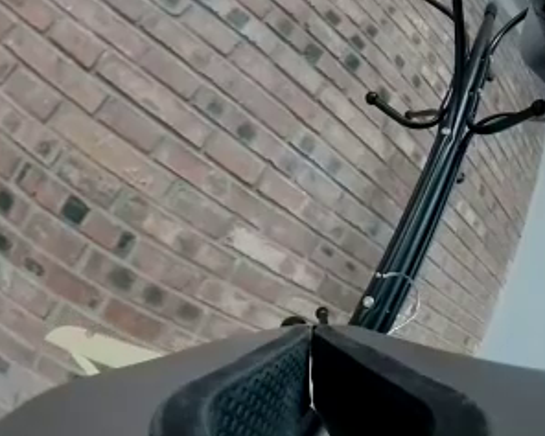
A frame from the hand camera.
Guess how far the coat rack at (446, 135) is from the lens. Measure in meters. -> 0.32
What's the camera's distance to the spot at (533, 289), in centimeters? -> 80
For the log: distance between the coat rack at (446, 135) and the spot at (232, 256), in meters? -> 0.42
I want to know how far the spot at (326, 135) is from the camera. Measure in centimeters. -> 57
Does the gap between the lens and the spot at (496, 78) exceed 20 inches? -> Yes.
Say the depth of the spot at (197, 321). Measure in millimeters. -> 524
